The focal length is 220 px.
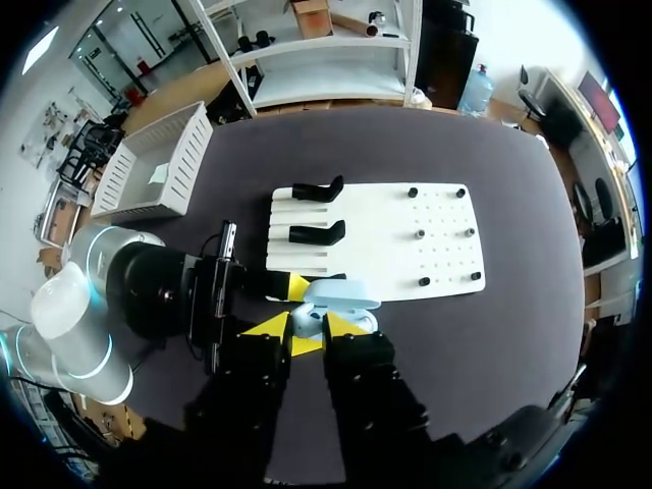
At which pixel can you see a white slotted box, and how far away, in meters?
(162, 154), 0.422 meters

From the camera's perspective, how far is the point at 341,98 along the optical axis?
1.34 meters

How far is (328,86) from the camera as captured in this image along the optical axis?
1240 millimetres

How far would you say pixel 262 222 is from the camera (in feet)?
1.01

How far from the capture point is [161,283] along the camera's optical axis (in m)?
0.12

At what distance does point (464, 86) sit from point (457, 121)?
53.25 inches

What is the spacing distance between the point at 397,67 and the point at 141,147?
1774 mm

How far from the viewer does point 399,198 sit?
27.6cm

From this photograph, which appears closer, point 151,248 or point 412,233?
point 151,248

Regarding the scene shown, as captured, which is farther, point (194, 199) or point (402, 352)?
point (194, 199)

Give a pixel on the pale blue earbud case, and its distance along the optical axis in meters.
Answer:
(334, 294), 0.121 meters

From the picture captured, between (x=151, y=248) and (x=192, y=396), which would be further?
(x=192, y=396)

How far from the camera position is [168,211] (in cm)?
31.1

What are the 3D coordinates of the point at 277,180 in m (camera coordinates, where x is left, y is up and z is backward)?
(0.056, 0.088, -0.325)

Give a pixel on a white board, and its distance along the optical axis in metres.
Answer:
(408, 255), 0.251 metres

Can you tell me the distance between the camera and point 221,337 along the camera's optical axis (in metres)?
0.15

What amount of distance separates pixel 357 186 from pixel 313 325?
0.23 metres

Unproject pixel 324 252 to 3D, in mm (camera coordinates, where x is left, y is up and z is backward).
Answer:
(-14, -18, -269)

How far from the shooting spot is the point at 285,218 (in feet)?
0.96

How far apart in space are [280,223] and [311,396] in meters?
0.24
